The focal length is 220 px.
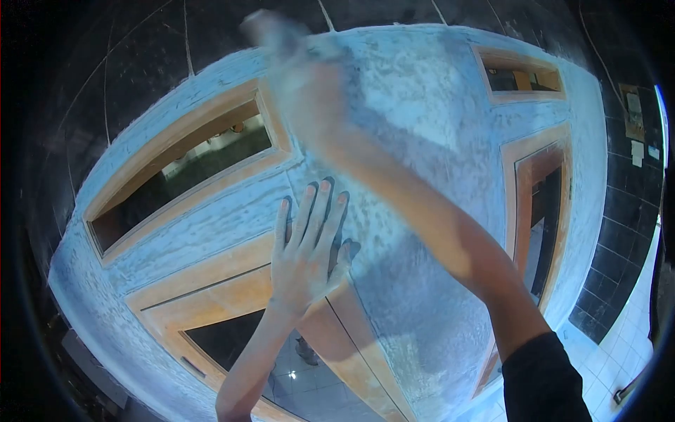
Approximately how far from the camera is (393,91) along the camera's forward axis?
0.818 feet

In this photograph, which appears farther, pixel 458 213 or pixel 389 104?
pixel 389 104

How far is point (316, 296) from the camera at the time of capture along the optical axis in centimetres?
27.5

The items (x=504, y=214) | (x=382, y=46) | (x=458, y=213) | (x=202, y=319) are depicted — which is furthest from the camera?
(x=504, y=214)

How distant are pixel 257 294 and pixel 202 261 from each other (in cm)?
9.8

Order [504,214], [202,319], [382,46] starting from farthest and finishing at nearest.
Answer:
[504,214]
[202,319]
[382,46]

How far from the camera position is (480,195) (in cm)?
32.7

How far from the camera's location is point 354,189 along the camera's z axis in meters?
0.28

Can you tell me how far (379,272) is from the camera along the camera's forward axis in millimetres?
327

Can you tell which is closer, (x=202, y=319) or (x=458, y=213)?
(x=458, y=213)

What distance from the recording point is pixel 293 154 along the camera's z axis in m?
0.25

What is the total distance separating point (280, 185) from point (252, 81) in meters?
0.14

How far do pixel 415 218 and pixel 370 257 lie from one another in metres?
0.12

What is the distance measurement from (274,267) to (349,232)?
0.370 feet

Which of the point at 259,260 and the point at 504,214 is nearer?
the point at 259,260

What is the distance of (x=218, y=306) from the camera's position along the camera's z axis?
0.938 ft

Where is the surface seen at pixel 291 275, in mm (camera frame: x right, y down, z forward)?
(-72, 75, 260)

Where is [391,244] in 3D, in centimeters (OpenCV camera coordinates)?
(6.2, 4.2, 31.4)

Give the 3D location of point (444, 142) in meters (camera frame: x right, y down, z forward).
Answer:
(0.140, -0.108, 0.285)

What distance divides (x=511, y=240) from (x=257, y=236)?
1.675 feet

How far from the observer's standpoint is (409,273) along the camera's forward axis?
34.1 centimetres

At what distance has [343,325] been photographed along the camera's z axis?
350 millimetres

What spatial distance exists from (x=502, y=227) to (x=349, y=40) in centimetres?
43.7
